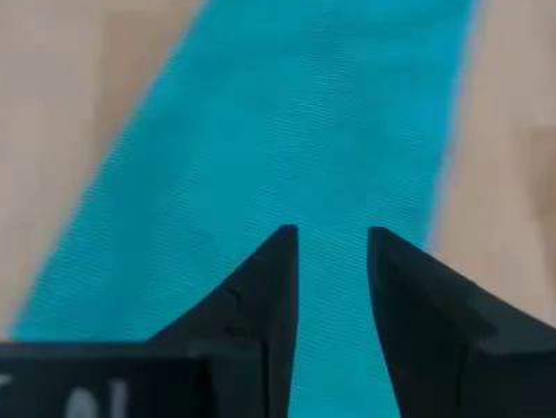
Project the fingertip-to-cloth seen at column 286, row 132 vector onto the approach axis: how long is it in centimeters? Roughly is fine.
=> Approx. 14 cm
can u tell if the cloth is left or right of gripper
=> Left
